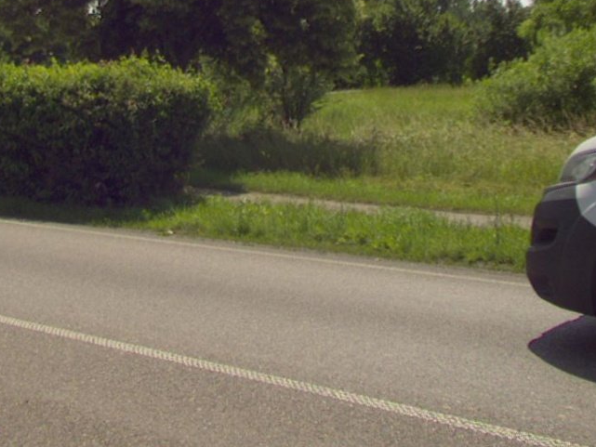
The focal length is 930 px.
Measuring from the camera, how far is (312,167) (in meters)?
17.4

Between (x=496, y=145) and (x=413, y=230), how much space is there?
775 centimetres

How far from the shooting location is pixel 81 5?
20448 millimetres

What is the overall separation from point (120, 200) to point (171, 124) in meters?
1.30

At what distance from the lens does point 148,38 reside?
21082 mm

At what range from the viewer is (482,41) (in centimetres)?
4638

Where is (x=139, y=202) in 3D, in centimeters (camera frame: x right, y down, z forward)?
(-214, -26, 1251)

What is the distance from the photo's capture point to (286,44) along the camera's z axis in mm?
19367

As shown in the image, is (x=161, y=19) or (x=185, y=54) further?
(x=185, y=54)

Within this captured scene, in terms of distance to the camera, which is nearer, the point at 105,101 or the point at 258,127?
the point at 105,101

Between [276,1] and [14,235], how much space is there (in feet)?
34.8

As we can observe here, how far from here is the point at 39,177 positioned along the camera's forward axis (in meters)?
13.2

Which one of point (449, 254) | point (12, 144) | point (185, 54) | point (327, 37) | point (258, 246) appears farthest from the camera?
point (185, 54)

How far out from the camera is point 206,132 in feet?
41.7

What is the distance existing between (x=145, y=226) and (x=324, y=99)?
18.9 meters

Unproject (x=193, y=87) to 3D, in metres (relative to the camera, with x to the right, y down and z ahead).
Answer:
(-1.39, -1.76, 12.40)

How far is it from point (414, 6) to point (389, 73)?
3.45m

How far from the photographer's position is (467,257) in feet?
30.1

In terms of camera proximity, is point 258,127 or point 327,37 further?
point 258,127

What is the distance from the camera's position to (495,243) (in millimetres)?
9306

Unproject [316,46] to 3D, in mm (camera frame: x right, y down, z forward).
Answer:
(408, -3596, 19509)

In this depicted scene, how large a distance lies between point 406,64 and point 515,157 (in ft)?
100

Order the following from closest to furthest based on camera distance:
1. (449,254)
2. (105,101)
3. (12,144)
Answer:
1. (449,254)
2. (105,101)
3. (12,144)
